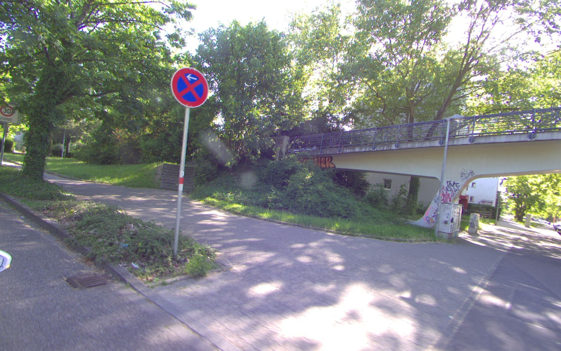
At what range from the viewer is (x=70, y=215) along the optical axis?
688cm

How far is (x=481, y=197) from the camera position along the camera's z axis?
56.6m

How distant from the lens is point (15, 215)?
6911mm

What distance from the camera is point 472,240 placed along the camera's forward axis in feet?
41.8

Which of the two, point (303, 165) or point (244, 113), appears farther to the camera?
point (303, 165)

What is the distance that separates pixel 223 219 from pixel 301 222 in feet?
8.57

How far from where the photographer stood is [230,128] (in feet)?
50.5

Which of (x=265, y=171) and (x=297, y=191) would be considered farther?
(x=265, y=171)

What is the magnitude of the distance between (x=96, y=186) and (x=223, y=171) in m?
6.81

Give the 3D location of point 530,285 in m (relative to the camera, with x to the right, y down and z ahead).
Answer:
(5.36, 2.12, 6.21)

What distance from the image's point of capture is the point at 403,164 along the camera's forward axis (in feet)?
53.8

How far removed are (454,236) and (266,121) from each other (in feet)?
36.1

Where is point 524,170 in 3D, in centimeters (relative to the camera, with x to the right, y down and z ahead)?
(1112, -57, 1319)

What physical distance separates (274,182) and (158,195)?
6.09 meters

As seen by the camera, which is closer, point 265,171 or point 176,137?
point 265,171

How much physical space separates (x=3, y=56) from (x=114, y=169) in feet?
37.4

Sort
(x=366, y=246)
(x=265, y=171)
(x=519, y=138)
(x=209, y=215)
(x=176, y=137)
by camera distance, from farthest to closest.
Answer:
1. (x=176, y=137)
2. (x=265, y=171)
3. (x=519, y=138)
4. (x=209, y=215)
5. (x=366, y=246)

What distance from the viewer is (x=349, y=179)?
24.8 meters

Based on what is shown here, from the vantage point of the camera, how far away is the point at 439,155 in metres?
15.3

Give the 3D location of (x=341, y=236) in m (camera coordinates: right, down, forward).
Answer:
(1.88, 1.59, 9.02)

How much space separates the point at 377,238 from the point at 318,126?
55.2 feet

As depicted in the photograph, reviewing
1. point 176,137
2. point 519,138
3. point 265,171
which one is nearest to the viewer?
point 519,138

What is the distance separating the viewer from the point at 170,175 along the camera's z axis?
18.2 meters
